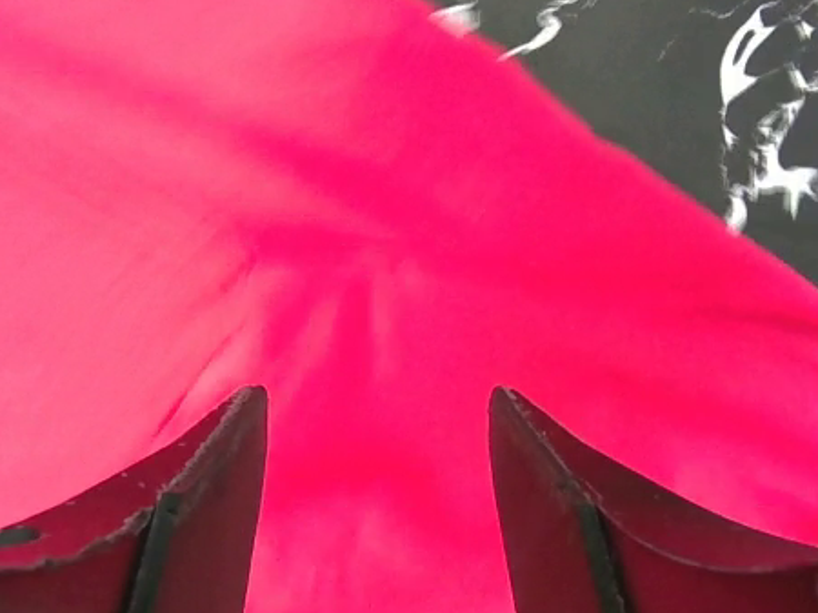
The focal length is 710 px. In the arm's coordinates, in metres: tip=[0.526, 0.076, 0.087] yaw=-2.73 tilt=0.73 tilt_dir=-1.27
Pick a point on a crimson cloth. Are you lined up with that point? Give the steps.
Crimson cloth: at (144, 157)
Spot straight below the gripper: (356, 347)
Offset right in the picture ≈ -0.058 m
Offset up in the picture ≈ 0.055 m
Picture right, in the arm's axes = (cos(yaw), sin(yaw)) = (cos(-2.73), sin(-2.73)) = (-0.916, -0.400)
Picture up, in the arm's axes = (-sin(yaw), cos(yaw)) = (0.400, -0.916)
Move = offset right × picture right + offset up × picture up = -0.058 × (-0.916, -0.400) + 0.055 × (0.400, -0.916) = (0.075, -0.027) m
New position = tip + move = (0.526, 0.076) + (0.075, -0.027) = (0.601, 0.049) m
Length of the move = √(0.075² + (-0.027)²) = 0.080 m
Lined up (within 0.02 m)? 0.080 ≥ 0.02, so no
